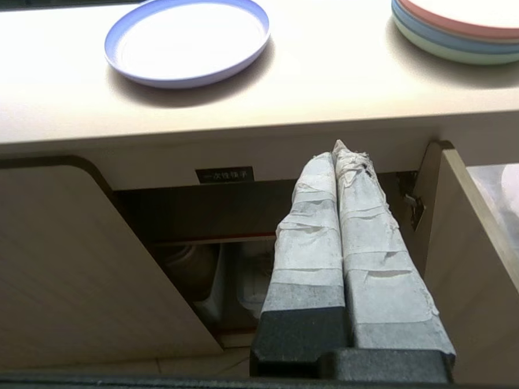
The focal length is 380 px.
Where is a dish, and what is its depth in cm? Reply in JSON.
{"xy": [191, 37], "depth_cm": 47.3}
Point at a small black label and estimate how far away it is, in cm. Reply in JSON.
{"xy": [240, 174], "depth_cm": 45.8}
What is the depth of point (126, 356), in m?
1.03
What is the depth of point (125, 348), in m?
0.97
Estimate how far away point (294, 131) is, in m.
0.39
